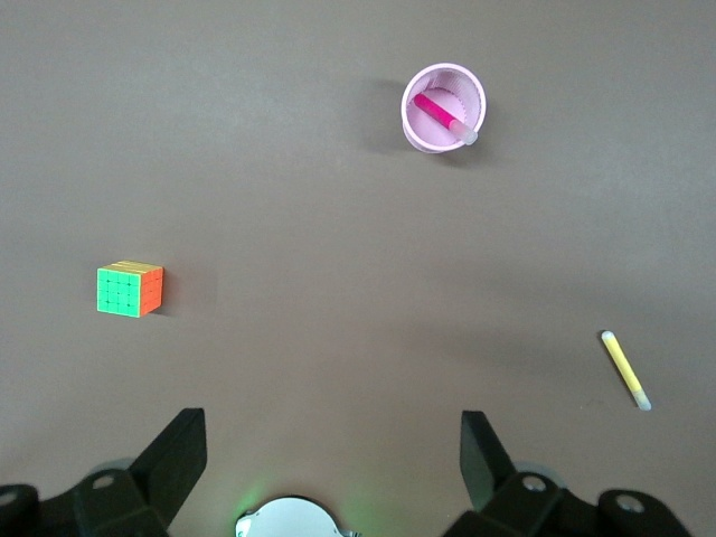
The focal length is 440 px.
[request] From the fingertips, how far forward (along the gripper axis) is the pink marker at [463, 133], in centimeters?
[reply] 31.0 centimeters
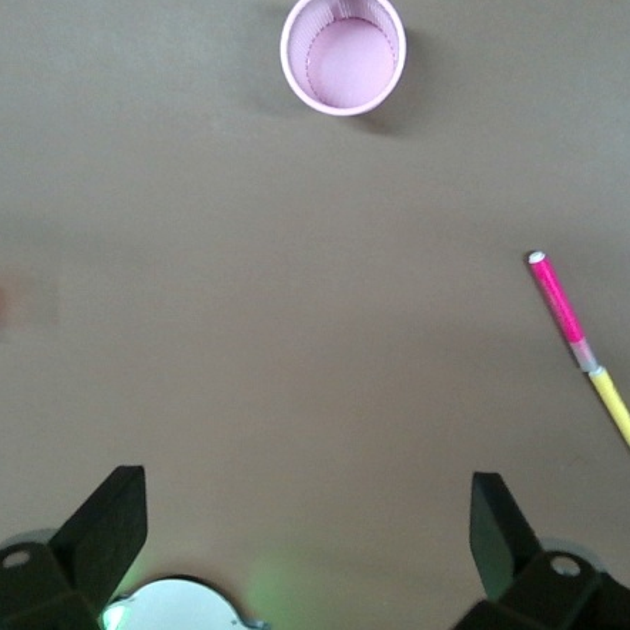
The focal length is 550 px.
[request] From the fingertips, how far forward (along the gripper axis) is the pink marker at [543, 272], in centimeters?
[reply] 35.7 centimeters
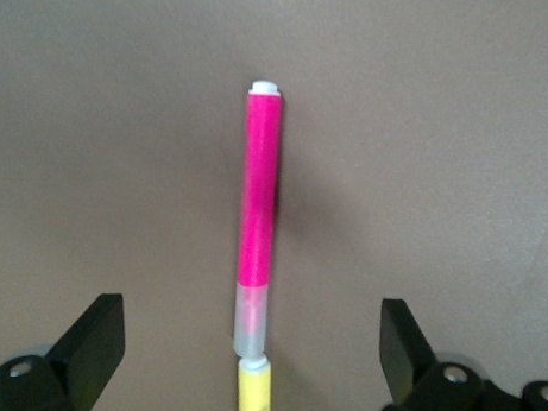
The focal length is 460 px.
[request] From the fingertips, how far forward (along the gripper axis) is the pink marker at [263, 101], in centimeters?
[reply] 5.5 centimeters
